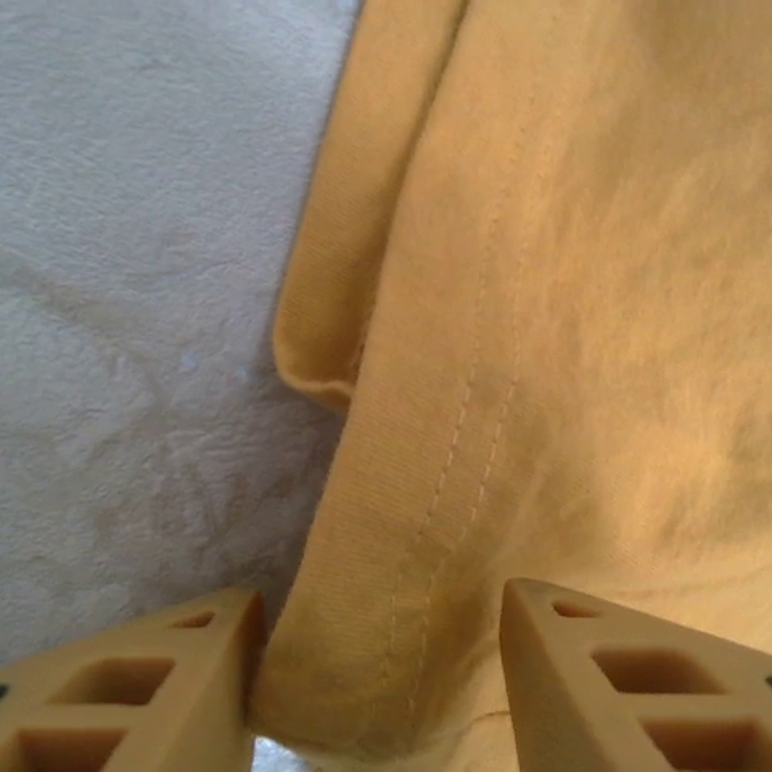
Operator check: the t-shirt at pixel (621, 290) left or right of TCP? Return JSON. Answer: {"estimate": "right"}
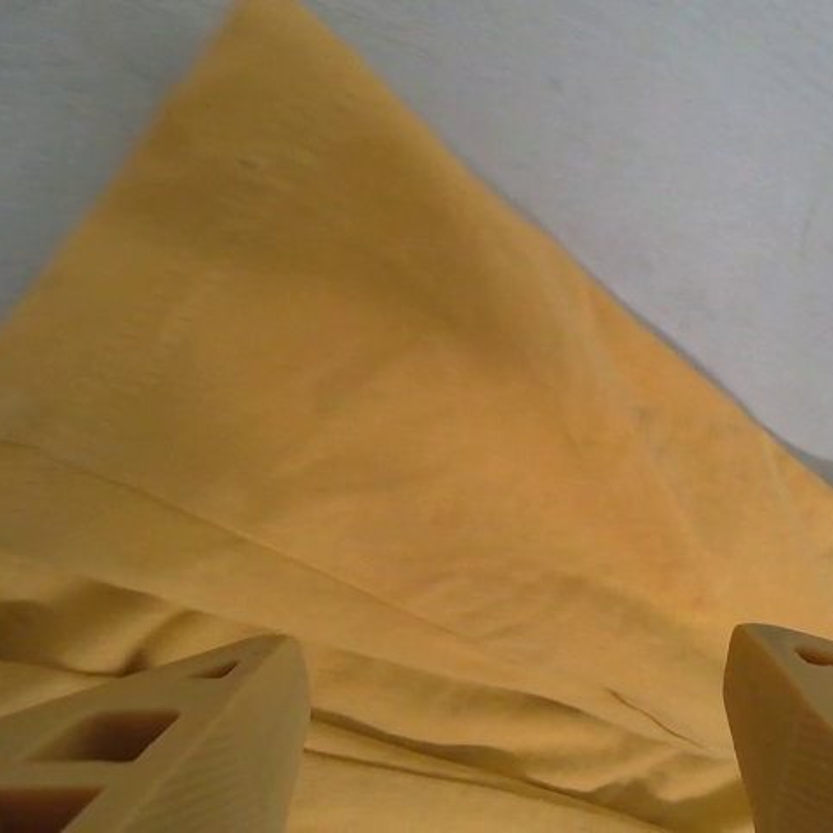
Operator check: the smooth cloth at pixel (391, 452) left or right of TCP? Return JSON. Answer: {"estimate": "left"}
